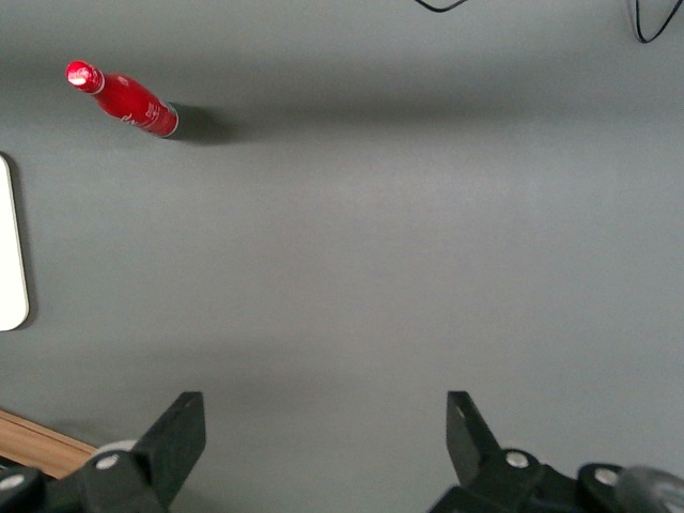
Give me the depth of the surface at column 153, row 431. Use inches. 4.6
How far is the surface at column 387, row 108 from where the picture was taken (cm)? 58.0
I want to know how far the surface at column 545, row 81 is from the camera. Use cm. 58.3
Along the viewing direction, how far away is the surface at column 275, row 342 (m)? 0.614
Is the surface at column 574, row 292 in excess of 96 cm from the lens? no
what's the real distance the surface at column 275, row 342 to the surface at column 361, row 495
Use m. 0.275
